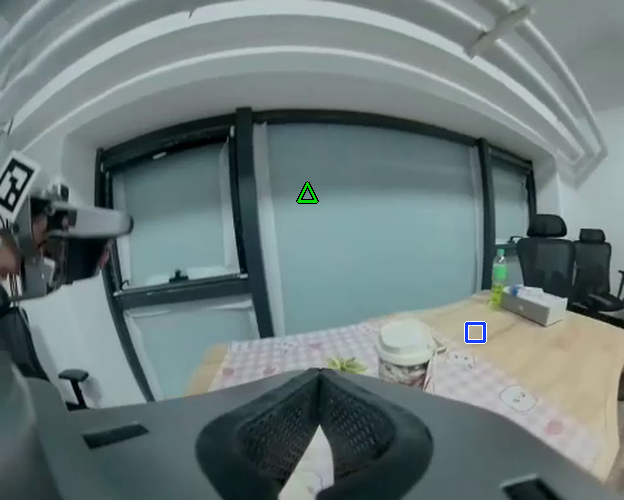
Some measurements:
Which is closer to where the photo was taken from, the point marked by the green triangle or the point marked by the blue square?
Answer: point marked by the blue square
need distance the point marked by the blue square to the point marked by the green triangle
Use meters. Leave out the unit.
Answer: 0.977
